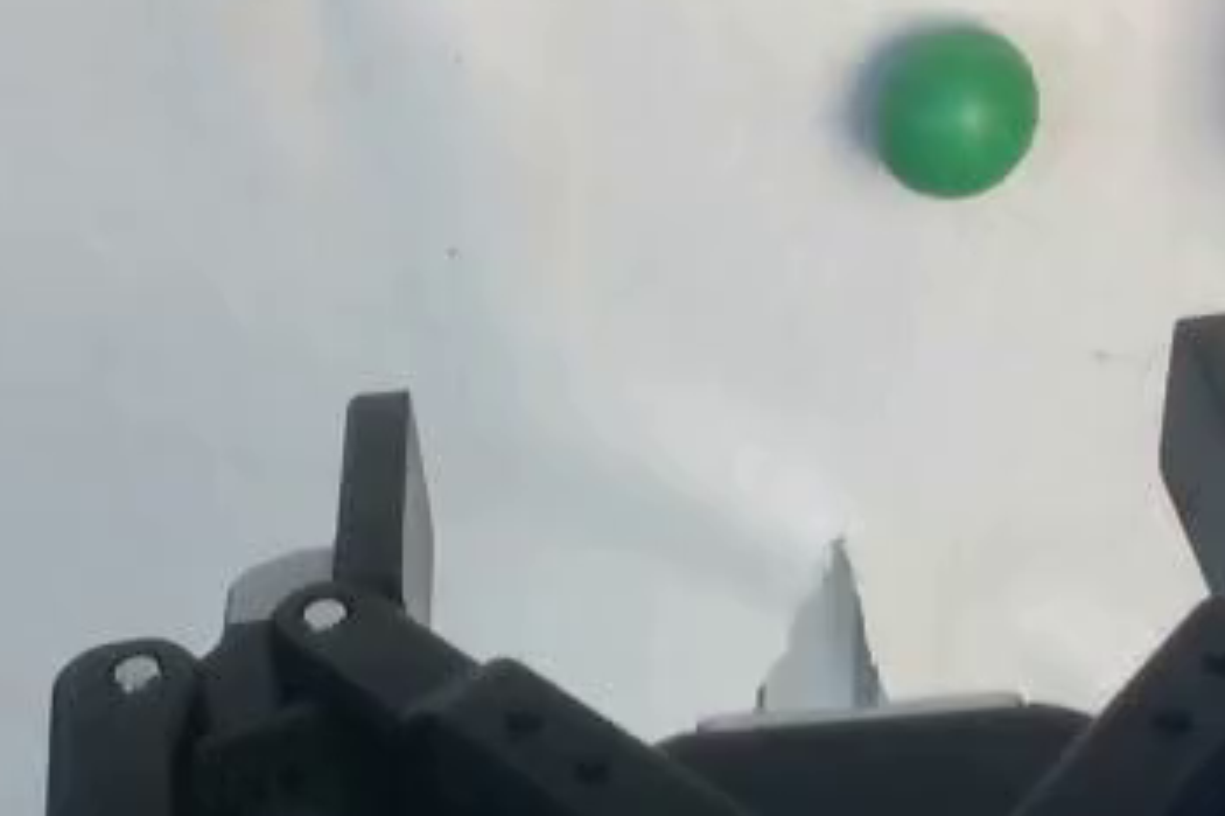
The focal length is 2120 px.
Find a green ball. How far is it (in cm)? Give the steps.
Pixel: (960, 106)
Opposite edges: (957, 26), (957, 194)
Size in the image = 194 - 26 = 168 px
Physical size ~ 4.2 cm
Depth = focal length * physical size / size in the image = 2120 * 4.2 / 168 = 53.0 cm
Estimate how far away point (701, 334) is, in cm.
64.3
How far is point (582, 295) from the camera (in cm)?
63.4
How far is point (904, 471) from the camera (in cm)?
68.2
